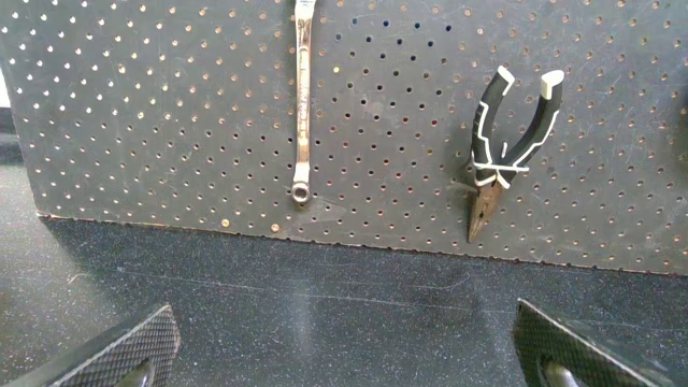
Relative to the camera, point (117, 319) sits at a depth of 26.8 centimetres.
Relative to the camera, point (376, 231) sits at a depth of 35.4 centimetres.
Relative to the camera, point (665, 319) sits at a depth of 29.7 centimetres.
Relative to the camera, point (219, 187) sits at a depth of 34.8 centimetres.
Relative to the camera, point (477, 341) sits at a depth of 26.9 centimetres.
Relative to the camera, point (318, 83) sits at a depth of 30.7 centimetres.
